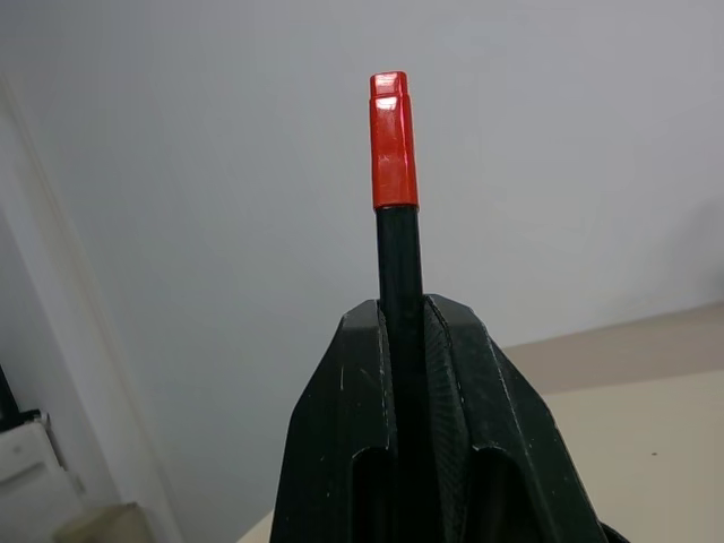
From where the picture was taken, pixel column 489, row 385 is about 0.066 m away.
From where the picture was taken, the slim marker near column 393, row 136 is about 0.107 m away.
From where the picture was taken, pixel column 78, row 389 is about 1.018 m away.
From where the picture was taken, pixel column 251, row 188 is about 0.805 m away.
From where the picture was taken, pixel column 481, row 326 is about 0.078 m away.
From where the picture was taken, pixel column 59, row 337 is about 1.000 m away.
